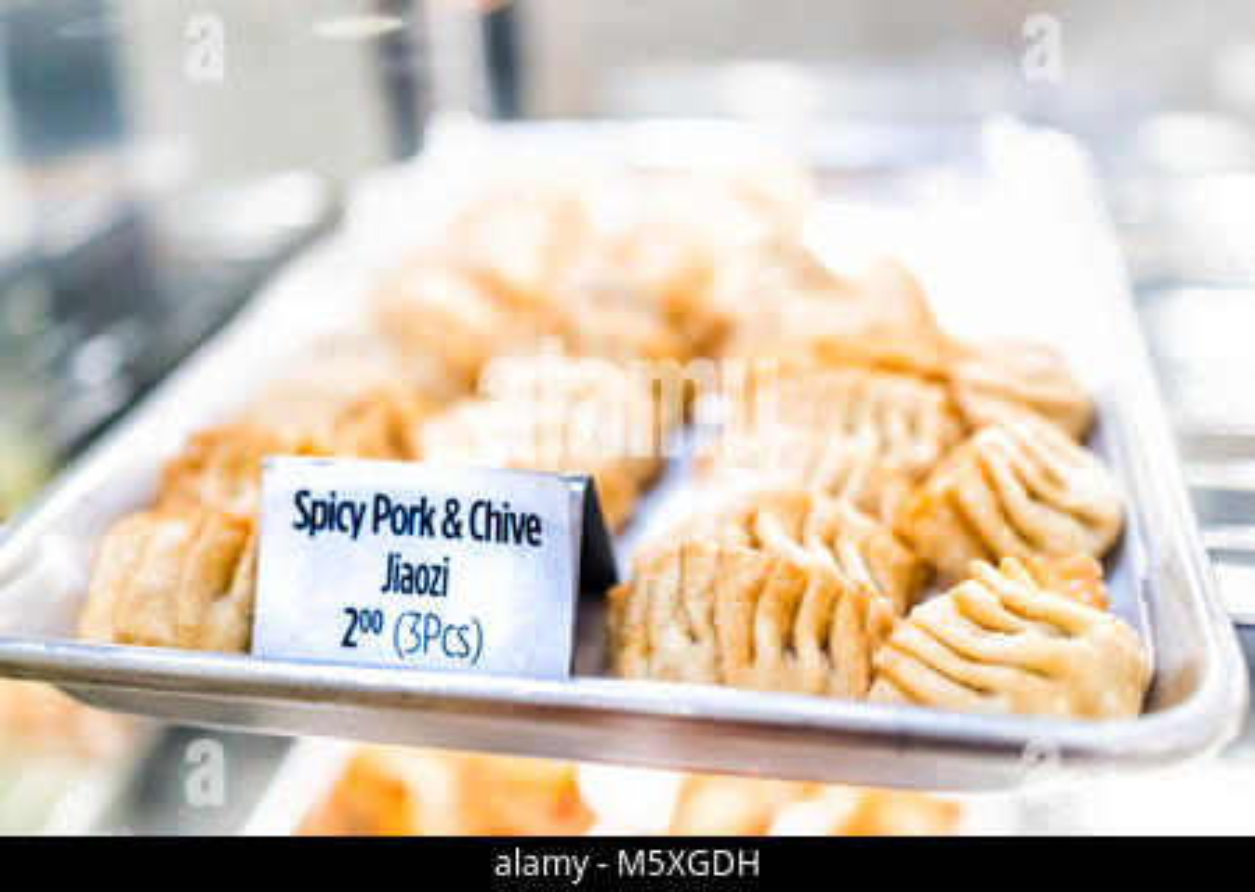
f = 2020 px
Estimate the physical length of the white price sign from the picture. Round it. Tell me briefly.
Estimated 8 cm.

